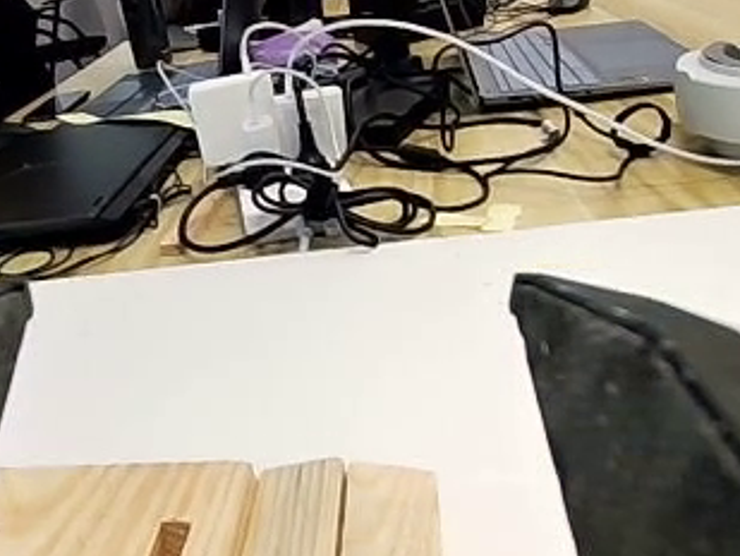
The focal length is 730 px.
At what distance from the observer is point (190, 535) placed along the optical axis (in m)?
0.273

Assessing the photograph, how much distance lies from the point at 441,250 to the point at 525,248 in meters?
0.054

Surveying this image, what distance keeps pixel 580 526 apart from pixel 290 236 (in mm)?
483

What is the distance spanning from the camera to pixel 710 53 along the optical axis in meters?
0.604

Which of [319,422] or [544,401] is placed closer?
[544,401]

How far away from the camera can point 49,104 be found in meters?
1.113

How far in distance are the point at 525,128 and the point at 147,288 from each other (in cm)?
41.5

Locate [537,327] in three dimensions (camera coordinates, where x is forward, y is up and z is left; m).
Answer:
(0.097, -0.006, -0.021)

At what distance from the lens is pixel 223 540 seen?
10.60 inches

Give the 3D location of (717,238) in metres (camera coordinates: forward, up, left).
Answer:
(0.479, 0.025, -0.208)

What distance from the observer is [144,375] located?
408mm

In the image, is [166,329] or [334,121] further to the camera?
[334,121]

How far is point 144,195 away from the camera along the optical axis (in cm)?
65.2

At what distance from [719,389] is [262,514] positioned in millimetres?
239

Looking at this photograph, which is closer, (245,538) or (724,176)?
(245,538)

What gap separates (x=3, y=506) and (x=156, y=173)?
0.453 meters

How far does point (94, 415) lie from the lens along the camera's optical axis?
1.240 ft

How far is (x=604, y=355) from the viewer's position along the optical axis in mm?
82

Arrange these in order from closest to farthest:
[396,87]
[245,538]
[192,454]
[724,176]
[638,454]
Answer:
[638,454], [245,538], [192,454], [724,176], [396,87]

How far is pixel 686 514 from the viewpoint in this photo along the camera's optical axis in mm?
69

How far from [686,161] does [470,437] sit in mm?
371

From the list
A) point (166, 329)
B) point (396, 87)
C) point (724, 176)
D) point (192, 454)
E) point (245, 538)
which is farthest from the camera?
point (396, 87)

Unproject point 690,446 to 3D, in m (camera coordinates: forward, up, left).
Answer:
(0.068, -0.014, -0.027)
